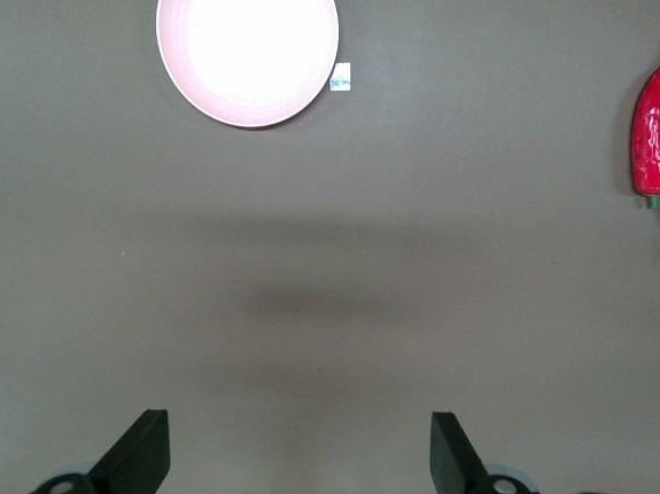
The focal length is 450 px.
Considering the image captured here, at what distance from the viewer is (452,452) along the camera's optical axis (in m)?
0.121

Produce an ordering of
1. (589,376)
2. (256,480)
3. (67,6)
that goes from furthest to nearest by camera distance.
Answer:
(256,480) > (589,376) > (67,6)

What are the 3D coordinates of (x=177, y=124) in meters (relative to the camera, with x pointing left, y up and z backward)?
(0.181, 0.146, -0.527)

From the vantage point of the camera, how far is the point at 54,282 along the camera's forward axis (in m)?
0.578

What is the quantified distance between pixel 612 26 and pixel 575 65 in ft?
0.176

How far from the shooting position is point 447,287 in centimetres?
57.1

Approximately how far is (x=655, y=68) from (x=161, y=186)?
1.951 ft

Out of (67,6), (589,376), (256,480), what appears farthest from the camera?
(256,480)

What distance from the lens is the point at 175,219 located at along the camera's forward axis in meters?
0.555

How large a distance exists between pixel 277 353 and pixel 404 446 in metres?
0.229

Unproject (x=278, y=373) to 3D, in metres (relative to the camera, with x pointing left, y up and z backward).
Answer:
(0.070, -0.172, -0.604)

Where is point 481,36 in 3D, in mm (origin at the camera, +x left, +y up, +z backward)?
(-170, 238, -500)

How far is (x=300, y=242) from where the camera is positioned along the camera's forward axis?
0.560 m

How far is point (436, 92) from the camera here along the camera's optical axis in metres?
0.515

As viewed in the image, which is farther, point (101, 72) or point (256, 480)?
point (256, 480)

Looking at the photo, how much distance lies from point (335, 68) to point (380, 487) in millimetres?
580

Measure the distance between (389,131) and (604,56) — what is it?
0.255 metres

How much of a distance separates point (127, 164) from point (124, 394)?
0.320 metres

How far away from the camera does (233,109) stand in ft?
1.674

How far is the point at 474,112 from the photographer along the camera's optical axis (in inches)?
20.47

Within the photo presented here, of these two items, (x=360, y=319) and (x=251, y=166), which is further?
(x=360, y=319)

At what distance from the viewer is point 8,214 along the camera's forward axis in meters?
0.557
